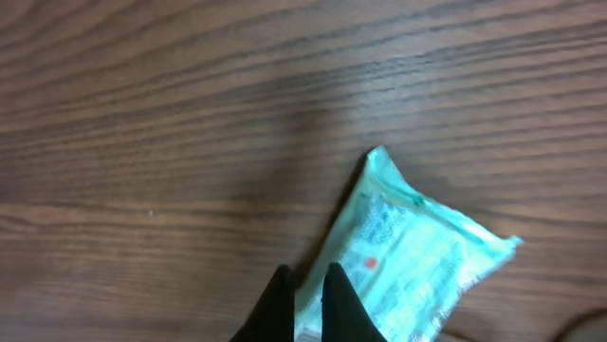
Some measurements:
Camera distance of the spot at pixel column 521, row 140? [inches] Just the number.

6.1

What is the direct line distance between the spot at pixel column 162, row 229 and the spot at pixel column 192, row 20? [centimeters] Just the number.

11.5

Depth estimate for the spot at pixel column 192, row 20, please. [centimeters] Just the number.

15.8

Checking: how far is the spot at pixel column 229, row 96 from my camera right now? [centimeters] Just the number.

16.2

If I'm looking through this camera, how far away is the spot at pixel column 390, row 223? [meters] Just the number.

0.140

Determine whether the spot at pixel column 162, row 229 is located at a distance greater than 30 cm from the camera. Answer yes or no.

no

